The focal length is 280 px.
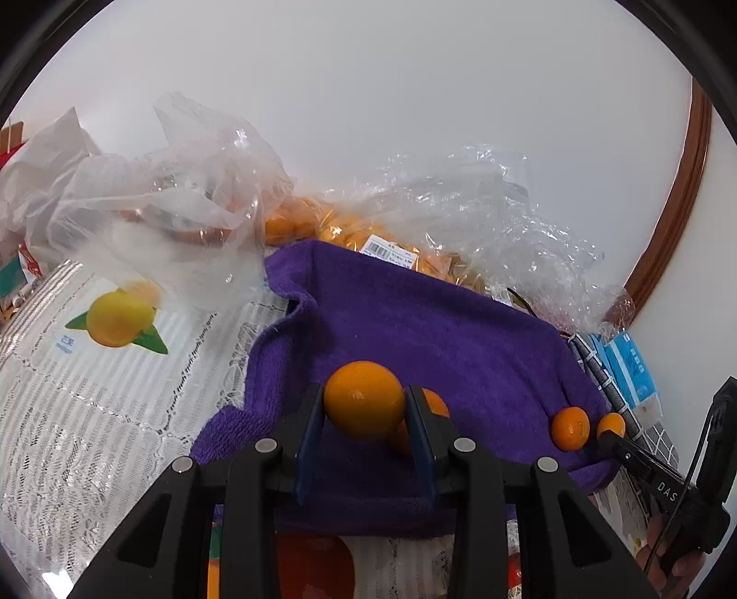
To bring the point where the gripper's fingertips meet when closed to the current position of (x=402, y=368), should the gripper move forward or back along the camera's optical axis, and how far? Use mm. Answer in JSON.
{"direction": "forward", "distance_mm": 76}

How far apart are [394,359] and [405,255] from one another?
0.140 metres

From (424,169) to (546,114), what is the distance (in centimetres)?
23.4

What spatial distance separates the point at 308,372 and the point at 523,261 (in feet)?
1.210

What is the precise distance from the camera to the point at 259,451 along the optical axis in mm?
71

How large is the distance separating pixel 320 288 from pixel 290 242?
0.321 feet

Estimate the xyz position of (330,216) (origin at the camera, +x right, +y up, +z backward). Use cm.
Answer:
(-3.9, 12.0, -31.3)

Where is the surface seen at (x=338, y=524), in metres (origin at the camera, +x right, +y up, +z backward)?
(-0.010, -0.082, -0.092)

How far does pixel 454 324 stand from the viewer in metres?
0.283

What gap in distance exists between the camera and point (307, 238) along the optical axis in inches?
11.94

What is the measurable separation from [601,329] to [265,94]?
0.704 metres

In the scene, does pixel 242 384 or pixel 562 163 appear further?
pixel 562 163

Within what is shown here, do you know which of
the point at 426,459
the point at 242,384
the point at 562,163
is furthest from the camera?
the point at 562,163

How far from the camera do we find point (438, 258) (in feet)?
1.065

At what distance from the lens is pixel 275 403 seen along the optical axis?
11.2 cm

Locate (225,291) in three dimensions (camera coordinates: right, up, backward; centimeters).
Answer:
(-10.9, 2.2, -20.3)

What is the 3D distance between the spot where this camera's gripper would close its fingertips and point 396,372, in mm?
74

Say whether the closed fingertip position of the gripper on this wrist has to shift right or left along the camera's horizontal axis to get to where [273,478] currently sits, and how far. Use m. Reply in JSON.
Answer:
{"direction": "left", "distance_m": 0.025}

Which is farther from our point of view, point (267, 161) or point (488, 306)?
point (488, 306)

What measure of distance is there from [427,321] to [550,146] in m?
0.363

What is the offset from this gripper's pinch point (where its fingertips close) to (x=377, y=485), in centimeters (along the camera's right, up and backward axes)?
(0.7, -5.2, -0.1)

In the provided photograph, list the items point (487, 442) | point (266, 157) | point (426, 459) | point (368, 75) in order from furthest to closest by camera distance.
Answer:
point (368, 75) > point (266, 157) > point (487, 442) > point (426, 459)

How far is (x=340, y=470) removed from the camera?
5.15 inches

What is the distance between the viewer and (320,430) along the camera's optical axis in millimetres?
102

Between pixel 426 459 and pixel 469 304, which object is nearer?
pixel 426 459

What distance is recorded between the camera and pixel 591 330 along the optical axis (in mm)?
416

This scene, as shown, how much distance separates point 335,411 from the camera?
10.5 cm
